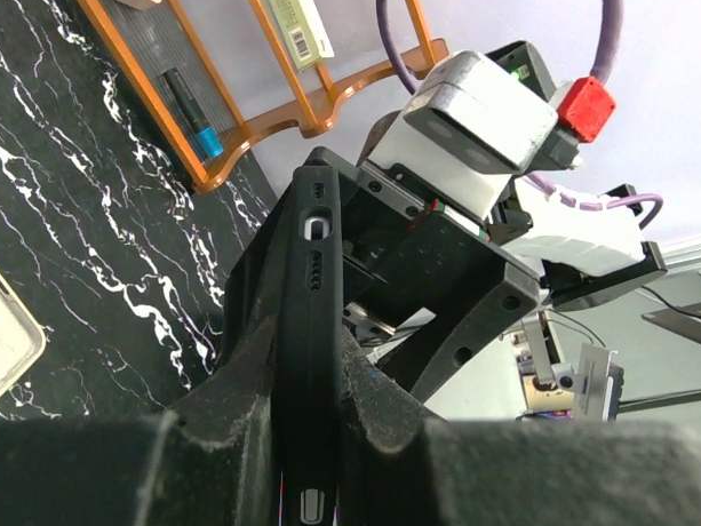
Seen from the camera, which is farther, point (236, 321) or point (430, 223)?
point (236, 321)

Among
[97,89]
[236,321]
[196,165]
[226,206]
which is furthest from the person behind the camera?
[226,206]

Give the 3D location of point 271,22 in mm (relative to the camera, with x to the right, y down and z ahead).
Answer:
(-82, -250, 508)

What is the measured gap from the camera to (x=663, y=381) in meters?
2.90

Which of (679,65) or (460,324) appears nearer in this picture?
(460,324)

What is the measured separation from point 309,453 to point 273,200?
711 millimetres

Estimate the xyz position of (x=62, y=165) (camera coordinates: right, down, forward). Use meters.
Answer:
(-0.237, -0.080, 0.388)

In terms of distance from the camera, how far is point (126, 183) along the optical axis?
1.502 ft

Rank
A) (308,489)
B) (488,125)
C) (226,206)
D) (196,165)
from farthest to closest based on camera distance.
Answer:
(226,206) > (196,165) > (488,125) > (308,489)

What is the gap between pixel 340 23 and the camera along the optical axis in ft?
2.20

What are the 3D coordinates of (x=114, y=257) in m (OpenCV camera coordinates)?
(-0.206, -0.005, 0.416)

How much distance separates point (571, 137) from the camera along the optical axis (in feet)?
0.59

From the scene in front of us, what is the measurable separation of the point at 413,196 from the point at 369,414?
0.494 ft

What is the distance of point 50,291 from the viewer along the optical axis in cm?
34.7

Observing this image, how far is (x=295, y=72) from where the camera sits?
534mm

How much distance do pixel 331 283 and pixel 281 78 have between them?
0.67m

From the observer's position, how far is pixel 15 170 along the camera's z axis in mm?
345

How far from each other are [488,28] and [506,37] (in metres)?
0.03

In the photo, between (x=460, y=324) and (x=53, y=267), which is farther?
(x=53, y=267)

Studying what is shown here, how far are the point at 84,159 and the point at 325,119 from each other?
0.25 meters

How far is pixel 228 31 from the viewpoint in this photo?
678mm

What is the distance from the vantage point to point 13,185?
1.116ft

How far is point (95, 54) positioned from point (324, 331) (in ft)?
1.62
